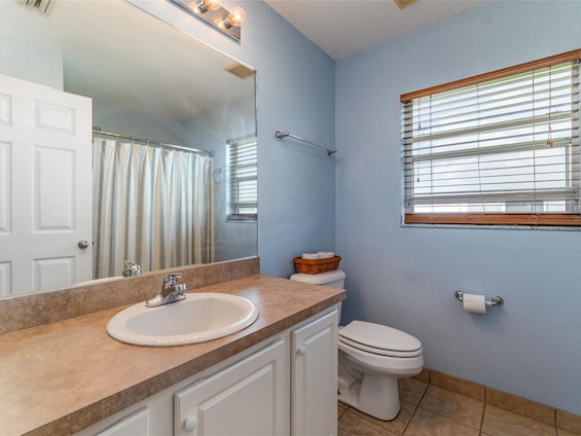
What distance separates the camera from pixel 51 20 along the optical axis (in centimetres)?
89

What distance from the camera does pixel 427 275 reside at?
189cm

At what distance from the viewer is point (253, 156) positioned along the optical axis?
1.59 meters

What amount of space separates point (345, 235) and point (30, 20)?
2.03m

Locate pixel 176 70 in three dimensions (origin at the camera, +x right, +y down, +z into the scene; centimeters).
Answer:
(-53, -68, 126)

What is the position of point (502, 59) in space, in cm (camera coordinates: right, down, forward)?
(123, -92, 167)

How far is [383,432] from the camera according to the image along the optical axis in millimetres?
1491

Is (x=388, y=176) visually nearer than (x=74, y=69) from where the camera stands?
No

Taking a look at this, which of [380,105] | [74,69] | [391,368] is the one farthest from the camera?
[380,105]

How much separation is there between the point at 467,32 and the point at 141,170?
2049mm

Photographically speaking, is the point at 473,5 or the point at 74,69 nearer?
the point at 74,69

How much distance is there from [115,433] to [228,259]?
95 centimetres

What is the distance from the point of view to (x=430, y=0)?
1654 millimetres

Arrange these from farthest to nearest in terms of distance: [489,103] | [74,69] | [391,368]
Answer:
[489,103] → [391,368] → [74,69]

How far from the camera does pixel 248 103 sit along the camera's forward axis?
1.58 metres

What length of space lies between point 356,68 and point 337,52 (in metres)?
0.19

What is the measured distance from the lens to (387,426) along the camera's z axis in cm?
154

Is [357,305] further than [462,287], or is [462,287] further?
[357,305]

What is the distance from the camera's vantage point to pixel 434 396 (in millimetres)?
1782

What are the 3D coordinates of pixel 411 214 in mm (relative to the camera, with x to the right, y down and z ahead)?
(840, -25, 1973)

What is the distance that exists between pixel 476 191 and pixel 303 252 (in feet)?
3.76

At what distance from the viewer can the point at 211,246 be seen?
1.39m

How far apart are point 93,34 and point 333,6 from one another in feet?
4.36
